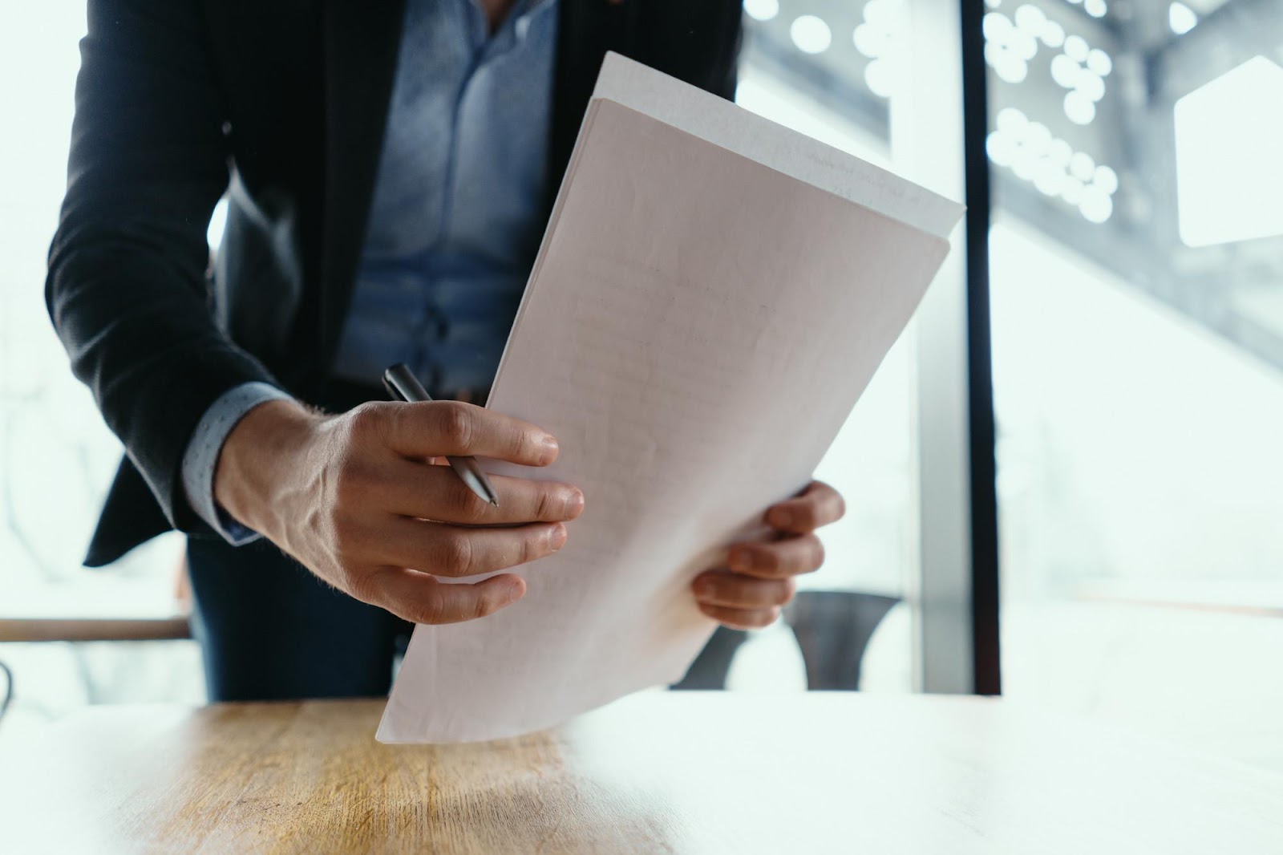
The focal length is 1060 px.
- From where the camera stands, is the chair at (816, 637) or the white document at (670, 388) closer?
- Should be the white document.
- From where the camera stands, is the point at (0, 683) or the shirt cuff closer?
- Should be the shirt cuff.
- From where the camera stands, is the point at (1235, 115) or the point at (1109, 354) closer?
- Should be the point at (1235, 115).
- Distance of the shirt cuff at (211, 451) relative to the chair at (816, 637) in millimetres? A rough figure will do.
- Looks like 1060 millimeters.
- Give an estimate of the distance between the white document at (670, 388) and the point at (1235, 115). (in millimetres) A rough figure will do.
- Roughly 1010 millimeters.
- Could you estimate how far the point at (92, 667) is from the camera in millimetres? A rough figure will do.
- Maybe 1180 millimeters.
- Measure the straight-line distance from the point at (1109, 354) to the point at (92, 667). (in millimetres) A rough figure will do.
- Just about 1270 millimeters.
